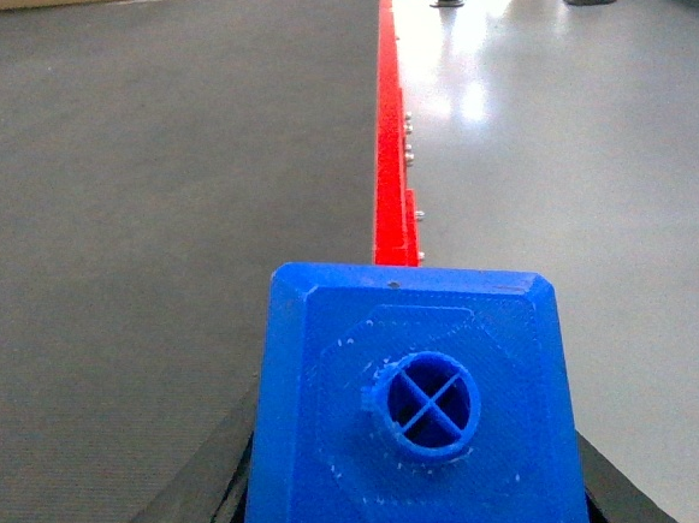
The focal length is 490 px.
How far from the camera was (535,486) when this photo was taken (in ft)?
0.206

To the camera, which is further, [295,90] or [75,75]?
[75,75]

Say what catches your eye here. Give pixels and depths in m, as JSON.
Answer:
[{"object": "grey conveyor belt", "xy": [165, 185], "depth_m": 0.574}]

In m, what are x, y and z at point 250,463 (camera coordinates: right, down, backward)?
(-0.013, 0.027, -0.065)

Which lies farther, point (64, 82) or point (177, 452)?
point (64, 82)

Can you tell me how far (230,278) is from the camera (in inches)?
17.18

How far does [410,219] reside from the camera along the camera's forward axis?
1.471ft

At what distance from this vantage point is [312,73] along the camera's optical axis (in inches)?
31.94

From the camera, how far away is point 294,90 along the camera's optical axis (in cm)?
76.4

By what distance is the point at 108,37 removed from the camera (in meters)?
1.088

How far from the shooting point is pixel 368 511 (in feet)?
0.197

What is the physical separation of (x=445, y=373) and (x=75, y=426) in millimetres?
353

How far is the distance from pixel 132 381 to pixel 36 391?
0.073 m

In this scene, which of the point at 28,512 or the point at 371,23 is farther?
the point at 371,23

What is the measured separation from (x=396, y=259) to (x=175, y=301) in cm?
19.4

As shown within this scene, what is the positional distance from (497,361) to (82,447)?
34.3 centimetres

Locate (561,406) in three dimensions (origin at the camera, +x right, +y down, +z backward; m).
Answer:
(0.029, 0.020, -0.067)

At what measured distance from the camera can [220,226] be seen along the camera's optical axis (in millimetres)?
499
